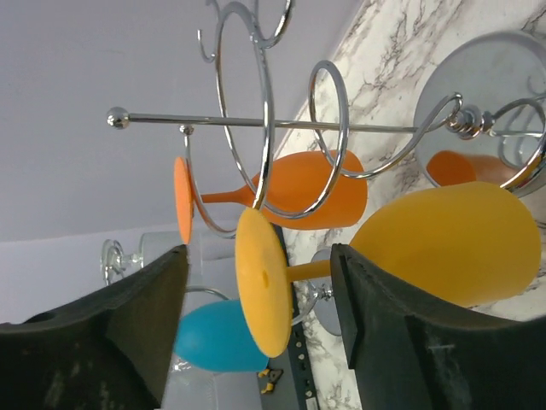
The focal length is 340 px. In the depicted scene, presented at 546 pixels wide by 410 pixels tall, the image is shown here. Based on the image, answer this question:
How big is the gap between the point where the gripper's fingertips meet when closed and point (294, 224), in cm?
17.4

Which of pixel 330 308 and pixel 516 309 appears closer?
pixel 516 309

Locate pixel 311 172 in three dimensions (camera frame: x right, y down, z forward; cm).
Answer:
(3.3, -3.2, 30.7)

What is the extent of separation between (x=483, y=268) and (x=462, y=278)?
14 millimetres

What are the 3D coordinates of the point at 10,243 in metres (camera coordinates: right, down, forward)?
(-0.732, 0.101, 0.912)

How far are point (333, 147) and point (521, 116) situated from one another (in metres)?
0.311

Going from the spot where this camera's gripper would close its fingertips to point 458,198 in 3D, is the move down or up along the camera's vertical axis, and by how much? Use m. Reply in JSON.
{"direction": "up", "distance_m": 0.025}

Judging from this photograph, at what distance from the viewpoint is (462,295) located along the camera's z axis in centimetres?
18.7

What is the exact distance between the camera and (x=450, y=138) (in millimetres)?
314

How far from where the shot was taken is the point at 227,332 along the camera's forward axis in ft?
1.182

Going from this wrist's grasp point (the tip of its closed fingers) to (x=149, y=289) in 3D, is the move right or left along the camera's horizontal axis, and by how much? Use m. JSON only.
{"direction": "left", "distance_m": 0.031}

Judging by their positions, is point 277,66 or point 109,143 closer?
point 277,66

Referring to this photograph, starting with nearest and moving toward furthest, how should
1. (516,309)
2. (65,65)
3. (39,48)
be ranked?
1. (516,309)
2. (39,48)
3. (65,65)

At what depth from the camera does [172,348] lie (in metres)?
0.120

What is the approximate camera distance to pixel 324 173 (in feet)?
1.004

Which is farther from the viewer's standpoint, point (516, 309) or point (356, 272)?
point (516, 309)

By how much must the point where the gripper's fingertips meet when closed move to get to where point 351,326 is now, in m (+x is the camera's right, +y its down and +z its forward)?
(0.032, 0.021, -0.035)

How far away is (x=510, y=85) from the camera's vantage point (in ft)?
0.847

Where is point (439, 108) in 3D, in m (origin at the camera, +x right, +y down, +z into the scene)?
(0.122, -0.074, 0.247)

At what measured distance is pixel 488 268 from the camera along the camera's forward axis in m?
0.187

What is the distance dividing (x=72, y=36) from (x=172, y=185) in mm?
454

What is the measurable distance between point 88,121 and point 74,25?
196 millimetres

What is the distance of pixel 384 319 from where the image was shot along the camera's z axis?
8.0 centimetres

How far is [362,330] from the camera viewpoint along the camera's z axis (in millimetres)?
101

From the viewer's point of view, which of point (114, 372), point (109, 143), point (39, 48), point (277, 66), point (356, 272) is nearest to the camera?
point (114, 372)

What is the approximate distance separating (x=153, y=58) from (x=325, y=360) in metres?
0.588

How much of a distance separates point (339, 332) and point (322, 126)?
0.382m
